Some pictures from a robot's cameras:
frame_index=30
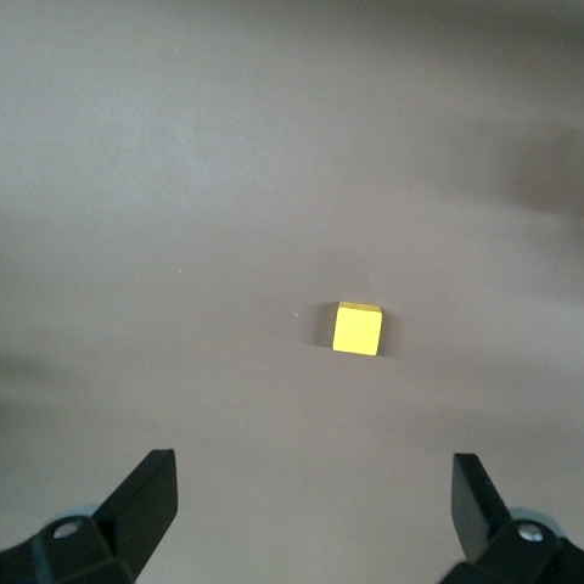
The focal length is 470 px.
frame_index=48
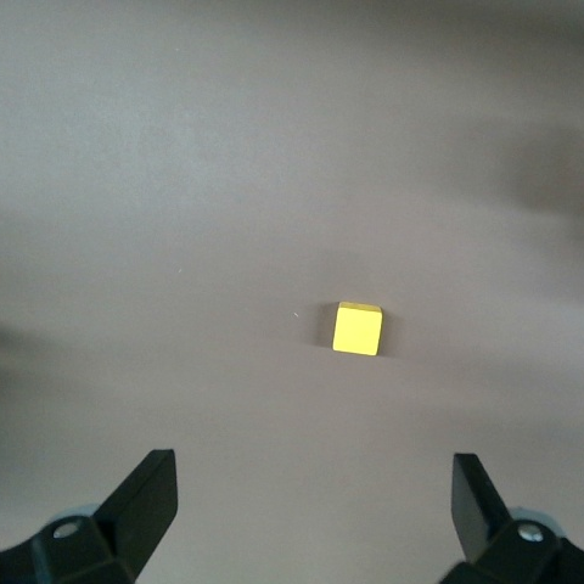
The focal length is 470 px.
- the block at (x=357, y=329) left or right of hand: Right
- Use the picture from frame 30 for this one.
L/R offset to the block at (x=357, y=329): 2.2 centimetres to the right
